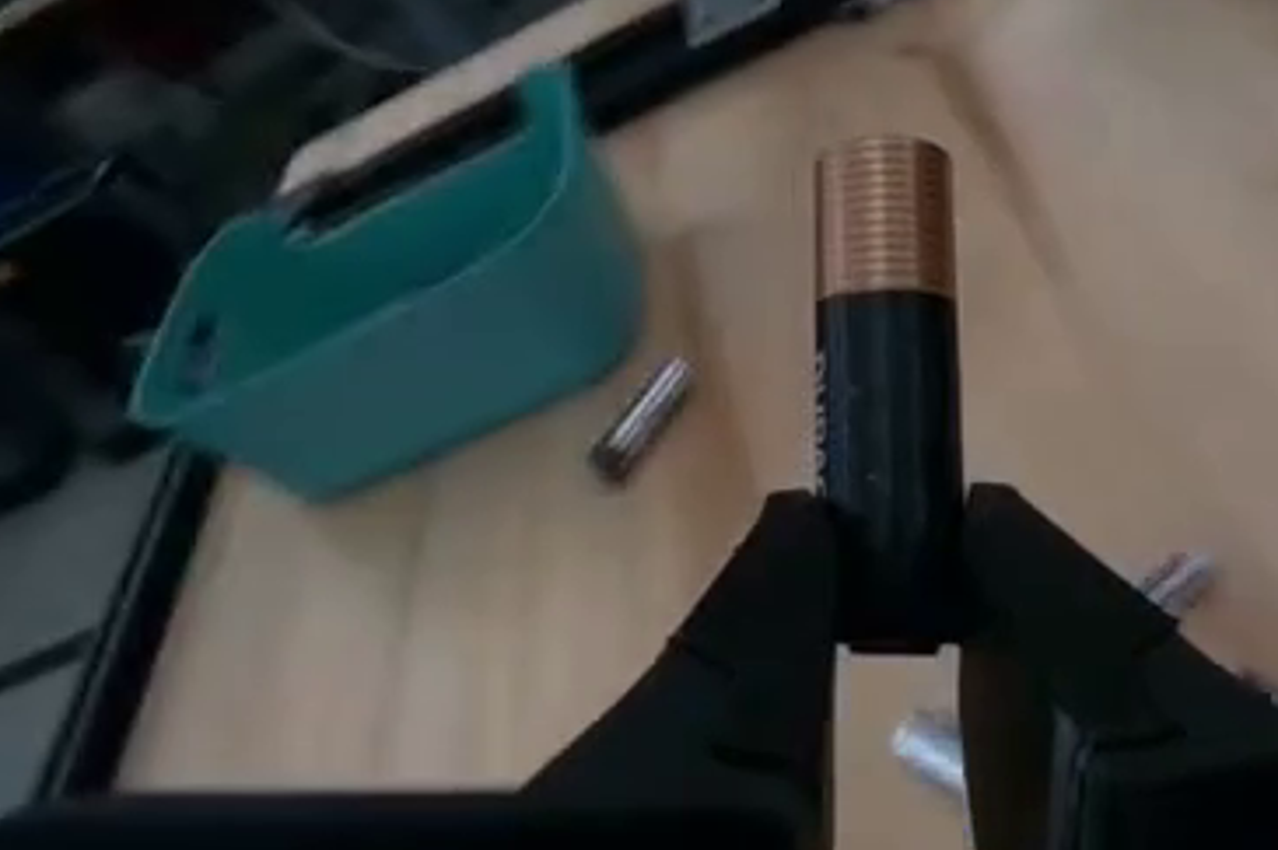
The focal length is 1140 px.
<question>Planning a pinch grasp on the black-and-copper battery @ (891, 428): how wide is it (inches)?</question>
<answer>I'd put it at 0.5 in.</answer>
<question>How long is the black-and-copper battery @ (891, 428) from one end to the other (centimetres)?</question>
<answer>I'd say 4.9 cm.</answer>
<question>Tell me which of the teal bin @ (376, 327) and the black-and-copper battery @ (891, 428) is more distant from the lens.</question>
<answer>I'd go with the teal bin.</answer>
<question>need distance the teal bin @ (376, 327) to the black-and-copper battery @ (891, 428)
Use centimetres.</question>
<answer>The distance is about 33.7 cm.</answer>
